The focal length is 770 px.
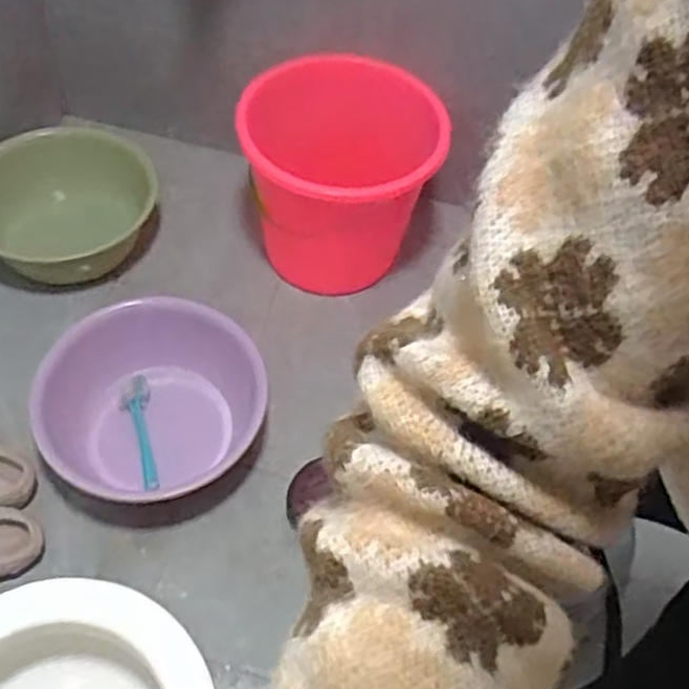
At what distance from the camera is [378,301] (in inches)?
56.52

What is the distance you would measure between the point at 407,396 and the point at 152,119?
5.044 feet

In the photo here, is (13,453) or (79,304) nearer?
(13,453)

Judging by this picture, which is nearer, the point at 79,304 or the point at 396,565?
the point at 396,565

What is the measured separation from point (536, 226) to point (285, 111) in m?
1.163

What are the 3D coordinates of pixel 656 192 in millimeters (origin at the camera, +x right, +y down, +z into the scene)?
(73, -36, 184)

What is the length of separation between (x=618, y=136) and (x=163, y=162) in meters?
1.530

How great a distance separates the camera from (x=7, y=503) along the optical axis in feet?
3.691

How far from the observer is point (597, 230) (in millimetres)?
194

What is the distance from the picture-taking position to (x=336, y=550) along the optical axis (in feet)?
0.723

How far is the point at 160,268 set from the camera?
1469 mm

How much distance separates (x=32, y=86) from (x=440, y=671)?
4.835 ft

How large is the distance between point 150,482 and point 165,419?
0.110 metres

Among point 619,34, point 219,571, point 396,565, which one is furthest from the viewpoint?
point 219,571

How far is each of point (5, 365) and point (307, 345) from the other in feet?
1.684

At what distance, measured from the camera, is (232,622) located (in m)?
1.120

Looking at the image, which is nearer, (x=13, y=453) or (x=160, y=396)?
(x=13, y=453)

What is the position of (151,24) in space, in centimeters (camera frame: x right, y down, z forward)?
(-38.2, -63.2, 149.1)

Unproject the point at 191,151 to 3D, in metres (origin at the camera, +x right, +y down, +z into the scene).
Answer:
(-0.333, -0.419, 1.647)

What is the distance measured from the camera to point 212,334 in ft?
4.023

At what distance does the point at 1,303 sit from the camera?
134.5cm

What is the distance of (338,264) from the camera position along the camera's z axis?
1336 millimetres

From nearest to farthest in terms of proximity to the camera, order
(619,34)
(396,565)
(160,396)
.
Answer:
(619,34), (396,565), (160,396)
